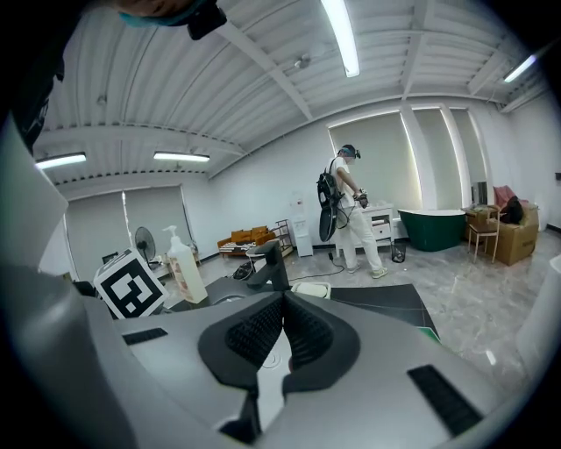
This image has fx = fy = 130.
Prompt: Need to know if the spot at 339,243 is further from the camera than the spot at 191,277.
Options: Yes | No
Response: Yes

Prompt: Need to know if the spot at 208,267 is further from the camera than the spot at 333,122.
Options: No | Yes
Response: Yes

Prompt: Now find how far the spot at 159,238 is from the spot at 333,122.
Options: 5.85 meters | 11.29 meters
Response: 5.85 meters

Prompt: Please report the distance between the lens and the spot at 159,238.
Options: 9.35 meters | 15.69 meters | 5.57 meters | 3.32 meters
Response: 3.32 meters

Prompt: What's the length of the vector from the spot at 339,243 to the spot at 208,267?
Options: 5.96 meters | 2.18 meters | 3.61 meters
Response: 3.61 meters

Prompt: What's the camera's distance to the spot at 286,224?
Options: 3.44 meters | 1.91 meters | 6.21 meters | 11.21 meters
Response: 3.44 meters

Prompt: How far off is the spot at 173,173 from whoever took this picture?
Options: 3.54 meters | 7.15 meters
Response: 3.54 meters

